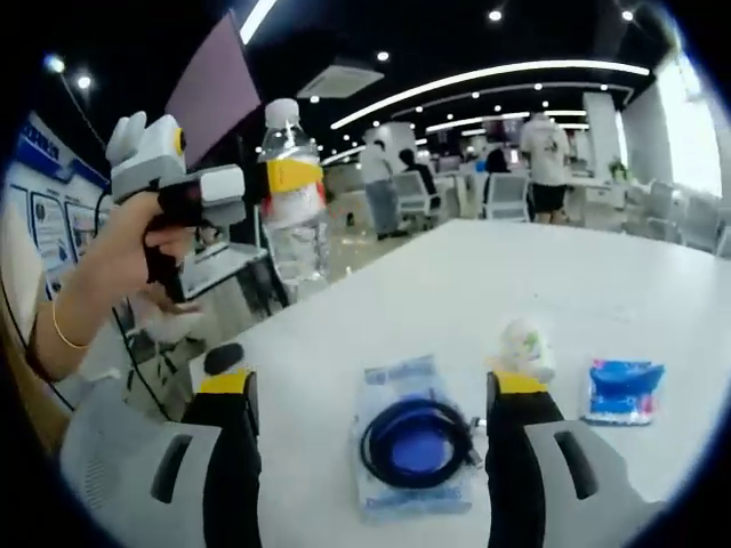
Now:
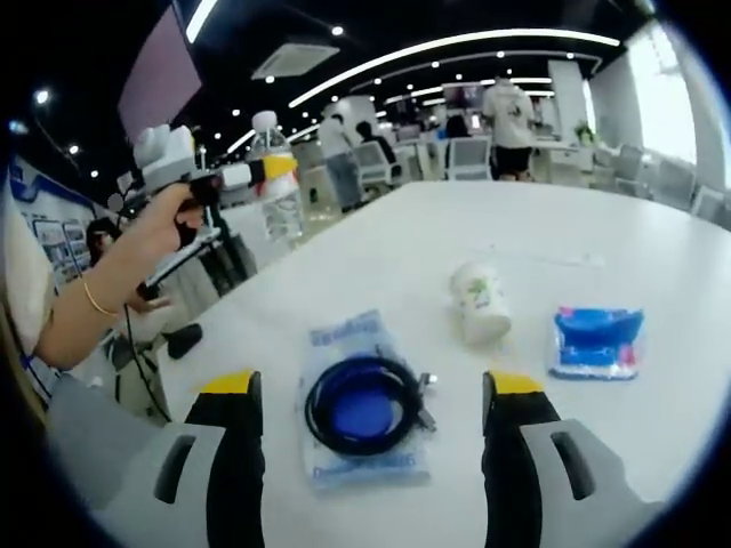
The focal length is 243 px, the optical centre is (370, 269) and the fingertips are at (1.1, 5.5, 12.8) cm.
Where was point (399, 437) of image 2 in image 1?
[449, 474]
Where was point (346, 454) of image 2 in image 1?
[398, 487]
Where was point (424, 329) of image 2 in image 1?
[474, 375]
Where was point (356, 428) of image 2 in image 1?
[411, 465]
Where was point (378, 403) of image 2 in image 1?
[432, 442]
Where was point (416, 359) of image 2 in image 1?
[467, 403]
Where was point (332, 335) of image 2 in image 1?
[388, 375]
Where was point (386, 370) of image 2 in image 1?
[440, 413]
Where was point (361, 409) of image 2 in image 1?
[416, 447]
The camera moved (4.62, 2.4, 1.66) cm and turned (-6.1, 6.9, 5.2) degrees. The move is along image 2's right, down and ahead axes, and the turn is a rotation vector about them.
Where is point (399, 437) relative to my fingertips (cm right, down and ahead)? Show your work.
In image 1: (449, 474)
Lens distortion: too large to triangulate
Estimated depth ≈ 17.0 cm
Right of the camera ≈ 2.4 cm
Down from the camera ≈ 14.4 cm
From the fingertips = (right, down, depth) − fingertips = (2.4, 14.4, 17.0) − (1.1, 5.5, 12.8) = (1.3, 8.9, 4.2) cm
Is that point where the fingertips would close? no
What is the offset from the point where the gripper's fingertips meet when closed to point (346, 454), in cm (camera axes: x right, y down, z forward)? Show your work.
In image 1: (398, 487)
Lens distortion: too large to triangulate
Estimated depth ≈ 16.9 cm
Right of the camera ≈ -2.1 cm
Down from the camera ≈ 16.5 cm
From the fingertips = (right, down, depth) − fingertips = (-2.1, 16.5, 16.9) − (1.1, 5.5, 12.8) = (-3.2, 11.0, 4.1) cm
Is that point where the fingertips would close? no
